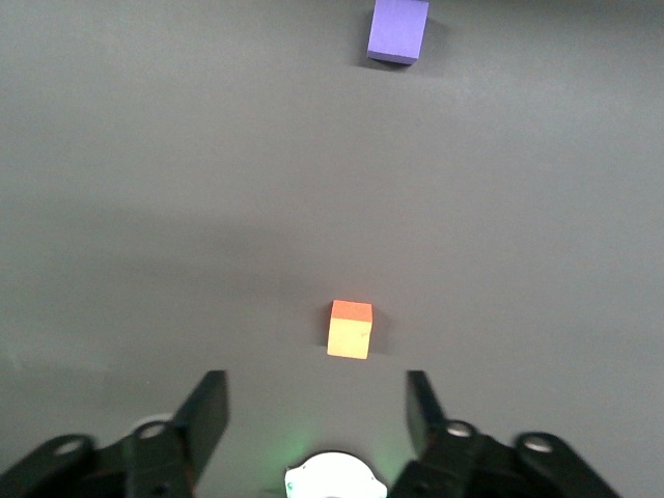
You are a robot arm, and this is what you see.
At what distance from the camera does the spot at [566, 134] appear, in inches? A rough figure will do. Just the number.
21
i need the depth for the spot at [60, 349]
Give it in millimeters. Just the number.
699
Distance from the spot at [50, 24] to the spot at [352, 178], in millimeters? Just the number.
461
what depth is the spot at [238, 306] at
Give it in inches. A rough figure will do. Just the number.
26
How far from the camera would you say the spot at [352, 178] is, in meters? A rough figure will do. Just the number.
0.58
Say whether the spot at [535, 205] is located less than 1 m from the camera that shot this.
yes
